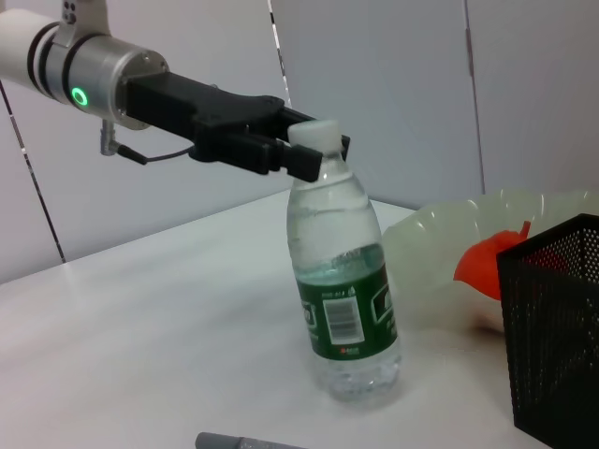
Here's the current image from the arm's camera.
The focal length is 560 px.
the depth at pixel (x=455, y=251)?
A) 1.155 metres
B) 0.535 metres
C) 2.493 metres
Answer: B)
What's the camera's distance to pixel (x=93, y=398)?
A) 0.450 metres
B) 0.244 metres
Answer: A)
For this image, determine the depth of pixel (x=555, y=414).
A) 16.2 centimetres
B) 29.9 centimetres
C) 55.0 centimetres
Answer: B)
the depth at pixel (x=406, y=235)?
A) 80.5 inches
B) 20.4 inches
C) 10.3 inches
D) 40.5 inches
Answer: B)
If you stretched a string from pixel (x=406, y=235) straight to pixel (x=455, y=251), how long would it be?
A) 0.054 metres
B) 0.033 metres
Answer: A)
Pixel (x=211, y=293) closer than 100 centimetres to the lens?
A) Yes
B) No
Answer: A)
